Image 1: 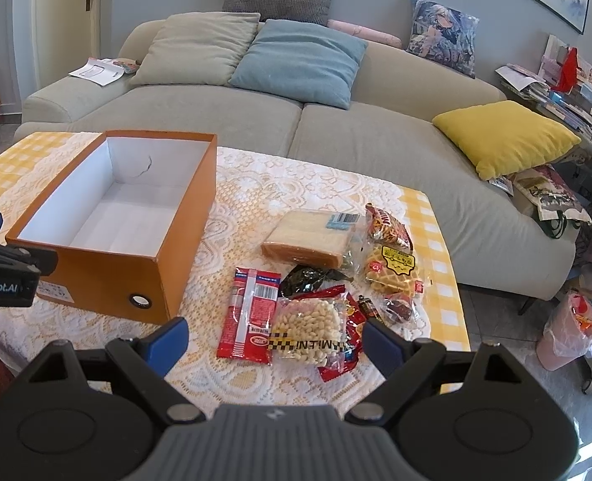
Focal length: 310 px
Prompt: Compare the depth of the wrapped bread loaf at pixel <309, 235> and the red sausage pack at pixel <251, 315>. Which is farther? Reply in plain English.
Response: The wrapped bread loaf sits farther back.

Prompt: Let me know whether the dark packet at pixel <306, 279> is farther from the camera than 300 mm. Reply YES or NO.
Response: YES

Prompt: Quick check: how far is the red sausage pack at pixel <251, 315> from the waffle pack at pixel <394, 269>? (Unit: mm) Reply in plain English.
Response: My estimate is 216 mm.

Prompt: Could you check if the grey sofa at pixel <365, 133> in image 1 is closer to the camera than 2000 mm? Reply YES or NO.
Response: YES

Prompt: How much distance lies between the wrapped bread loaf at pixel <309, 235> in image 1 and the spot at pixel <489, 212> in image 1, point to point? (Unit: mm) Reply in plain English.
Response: 623 mm

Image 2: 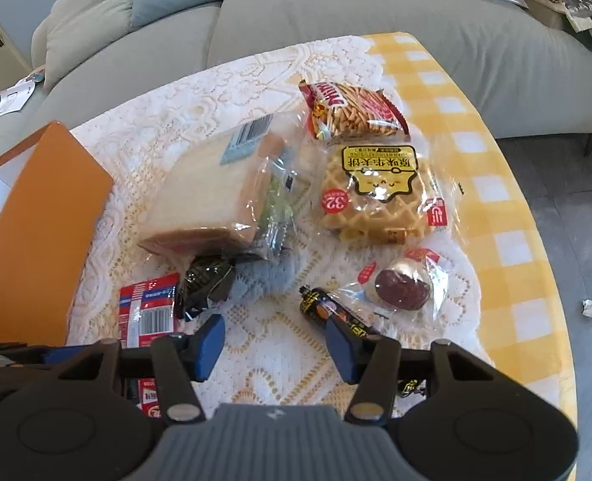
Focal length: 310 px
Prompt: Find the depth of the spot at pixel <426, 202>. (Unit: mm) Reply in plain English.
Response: Estimated at 198 mm.

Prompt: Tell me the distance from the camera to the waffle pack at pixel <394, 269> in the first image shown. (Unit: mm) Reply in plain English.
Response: Roughly 438 mm.

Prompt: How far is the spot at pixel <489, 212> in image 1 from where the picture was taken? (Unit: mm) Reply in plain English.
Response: Around 758 mm.

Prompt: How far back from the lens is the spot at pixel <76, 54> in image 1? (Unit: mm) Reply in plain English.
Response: Around 1975 mm.

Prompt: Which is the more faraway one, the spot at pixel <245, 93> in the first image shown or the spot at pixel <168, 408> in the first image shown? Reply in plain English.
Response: The spot at pixel <245, 93> in the first image shown, it's more distant.

